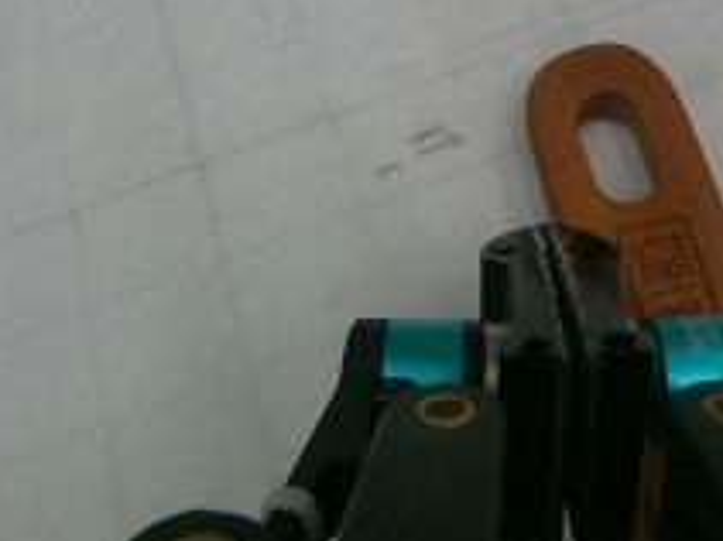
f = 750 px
[request] I want the one farther from the camera, point (515, 316) or point (107, 200). Answer in a sentence.
[reply] I think point (107, 200).
[request] How far back from the handle seen at (656, 265) is point (471, 155) along the optical axis? (Unit: centimeters) Answer in a sentence.
[reply] That's about 2.3cm.
[request] How far would I have to move to get from point (107, 200) to the handle seen at (656, 265) in a straight line? (Unit: centimeters) Tell me briefly.
[reply] ~9.3cm
[request] What's the camera's distance to point (656, 90)? (Unit: centimeters) Answer in a sentence.
[reply] It's roughly 11.3cm from the lens.
[request] how far away is point (217, 385) from the camera in this shot
(Unit: centimeters) Tell me briefly.
[reply] About 12.0cm.
